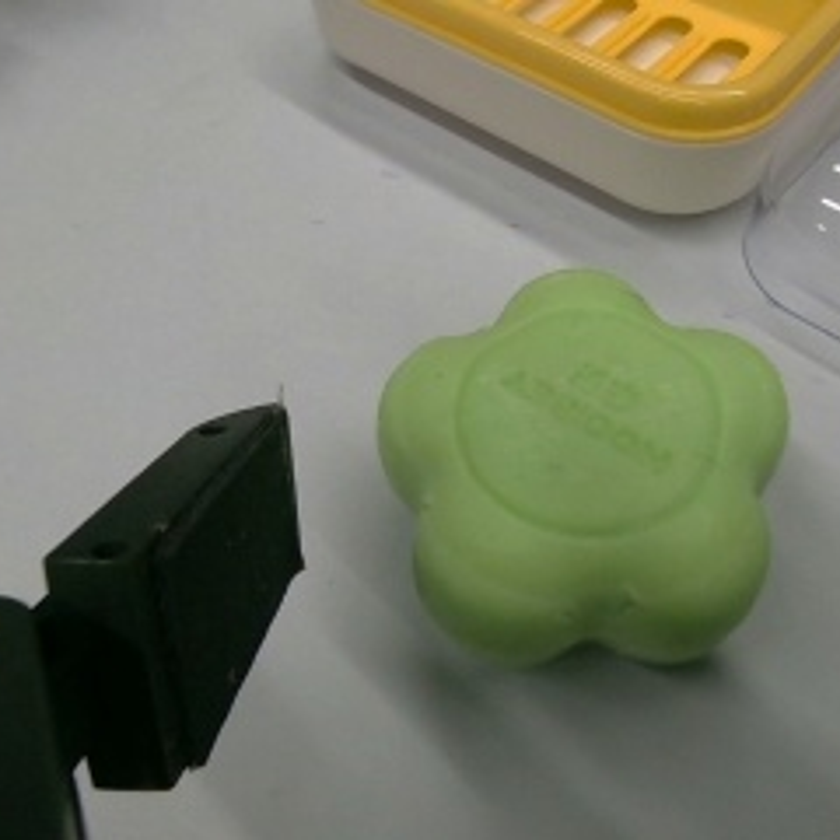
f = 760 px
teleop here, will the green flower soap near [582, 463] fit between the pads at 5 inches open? yes
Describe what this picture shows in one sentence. A green flower-shaped soap sits on a pale surface beside a black gripper finger, with a yellow and white slotted tray and a clear plastic piece partly in view behind it.
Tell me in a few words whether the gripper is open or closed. It looks open.
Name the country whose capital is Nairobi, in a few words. Kenya
